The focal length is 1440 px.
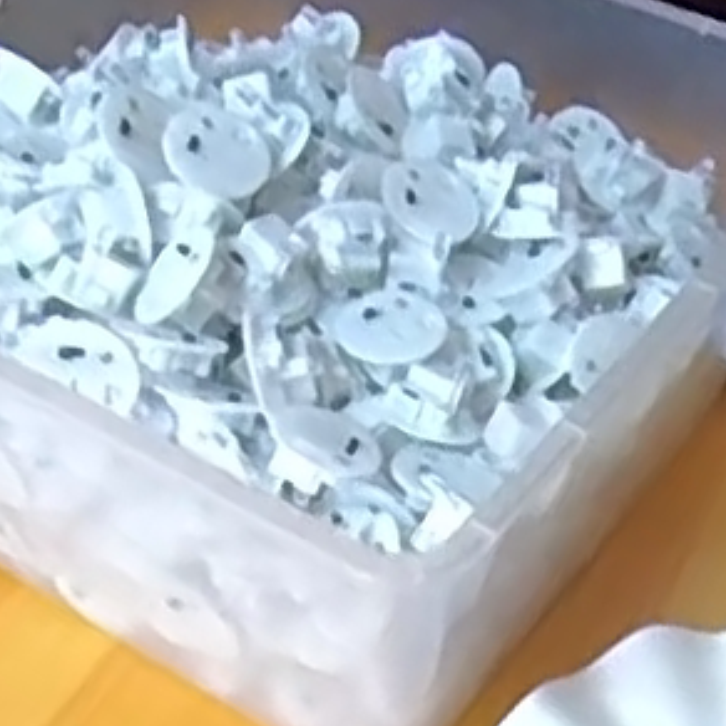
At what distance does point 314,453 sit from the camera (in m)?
0.396

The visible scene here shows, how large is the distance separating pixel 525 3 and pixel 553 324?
7.63 inches

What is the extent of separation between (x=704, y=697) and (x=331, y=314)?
0.571 feet

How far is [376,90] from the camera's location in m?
0.513

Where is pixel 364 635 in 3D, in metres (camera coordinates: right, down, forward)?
(0.000, 0.073, 0.383)

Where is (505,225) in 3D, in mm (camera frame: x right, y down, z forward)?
(47, -44, 468)

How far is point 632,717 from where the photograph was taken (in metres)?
0.458

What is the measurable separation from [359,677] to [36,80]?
24.5 cm

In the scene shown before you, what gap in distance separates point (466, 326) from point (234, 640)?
12.0 centimetres

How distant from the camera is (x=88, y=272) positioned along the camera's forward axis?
425mm

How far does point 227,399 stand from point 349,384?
0.038m

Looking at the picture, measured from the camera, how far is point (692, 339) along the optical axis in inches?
16.56

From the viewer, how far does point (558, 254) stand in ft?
1.491

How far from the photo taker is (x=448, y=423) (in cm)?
41.6

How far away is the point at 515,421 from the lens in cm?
41.1

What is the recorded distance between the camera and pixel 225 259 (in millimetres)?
425

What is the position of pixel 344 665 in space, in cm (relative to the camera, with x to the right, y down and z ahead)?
(-0.5, 8.4, 39.9)

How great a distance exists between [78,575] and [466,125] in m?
0.197
